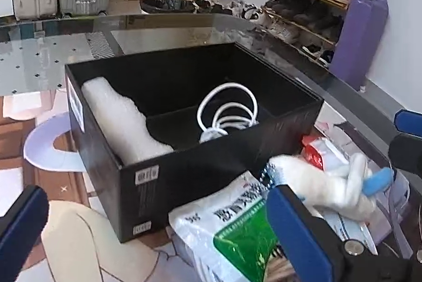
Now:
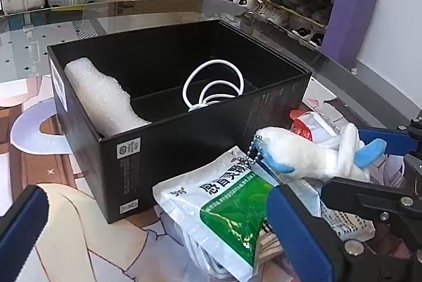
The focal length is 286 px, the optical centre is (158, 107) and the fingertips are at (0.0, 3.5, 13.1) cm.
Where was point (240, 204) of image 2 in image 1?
[251, 231]
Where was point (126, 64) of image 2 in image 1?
[141, 84]
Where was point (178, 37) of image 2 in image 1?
[194, 59]
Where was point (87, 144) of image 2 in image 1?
[103, 164]
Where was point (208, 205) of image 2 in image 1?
[221, 232]
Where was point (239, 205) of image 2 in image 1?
[250, 232]
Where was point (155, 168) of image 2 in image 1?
[170, 193]
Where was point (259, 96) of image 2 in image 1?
[273, 123]
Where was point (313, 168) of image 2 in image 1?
[323, 197]
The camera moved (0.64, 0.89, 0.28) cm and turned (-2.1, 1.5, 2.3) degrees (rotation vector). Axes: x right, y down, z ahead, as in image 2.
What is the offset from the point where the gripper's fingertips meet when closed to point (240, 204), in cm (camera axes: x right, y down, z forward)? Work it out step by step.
In image 1: (251, 231)
Lens distortion: too large to triangulate
Depth: about 13.8 cm
Right of the camera: about 4.3 cm
Down from the camera: about 5.1 cm
From the fingertips = (right, down, depth) - fingertips = (4.3, 5.1, 13.8) - (0.0, 3.5, 13.1) = (4.3, 1.6, 0.7) cm
Would closing now pinch that exact spot? maybe
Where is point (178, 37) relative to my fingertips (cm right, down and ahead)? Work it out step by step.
In image 1: (194, 59)
Lens distortion: small
Corrected for the turn = (194, 59) rotated by (2.1, -1.5, -2.3) degrees = (184, 47)
Disparity in y = 47 - 37 = 10 px
Pixels from centre = 47 - 107 = -60 px
Depth = (focal length * move down - pixels from centre * move ahead) / disparity = (286 * 0.89 - (-60) * 0.28) / 10 = (254.54 - (-16.8)) / 10 = 271.34 / 10 = 27.1 cm
Right of the camera: about 2.0 cm
Down from the camera: about -6.8 cm
From the fingertips = (right, down, depth) - fingertips = (2.0, -6.8, 27.1) - (0.0, 3.5, 13.1) = (2.0, -10.3, 14.0) cm
Would closing now pinch that exact spot? no
